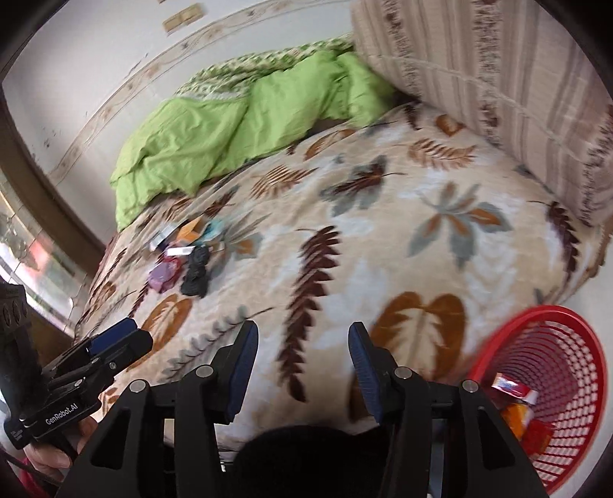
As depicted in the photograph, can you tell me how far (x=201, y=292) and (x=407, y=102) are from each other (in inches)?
31.51

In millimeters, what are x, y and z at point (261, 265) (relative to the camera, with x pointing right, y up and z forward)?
(-60, -1, 342)

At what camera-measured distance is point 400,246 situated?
265 mm

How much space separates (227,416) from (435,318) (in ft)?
0.69

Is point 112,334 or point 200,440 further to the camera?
point 112,334

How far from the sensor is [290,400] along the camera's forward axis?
212 millimetres

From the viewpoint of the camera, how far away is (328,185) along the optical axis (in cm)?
40.7

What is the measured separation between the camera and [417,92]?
0.45 metres

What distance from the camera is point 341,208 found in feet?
1.17

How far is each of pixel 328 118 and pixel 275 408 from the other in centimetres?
74.6

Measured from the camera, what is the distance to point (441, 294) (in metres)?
0.21

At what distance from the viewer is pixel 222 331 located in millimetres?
284

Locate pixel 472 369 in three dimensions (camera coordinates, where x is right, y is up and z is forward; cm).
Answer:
(14.8, -9.2, 15.0)

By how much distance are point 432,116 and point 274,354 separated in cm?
67.3

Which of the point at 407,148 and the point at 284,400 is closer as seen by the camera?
the point at 284,400

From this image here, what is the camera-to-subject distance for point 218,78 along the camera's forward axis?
0.62 m

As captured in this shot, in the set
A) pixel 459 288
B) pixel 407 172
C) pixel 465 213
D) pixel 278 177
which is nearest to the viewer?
pixel 459 288

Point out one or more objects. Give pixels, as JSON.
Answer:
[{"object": "red basket", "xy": [556, 383]}]
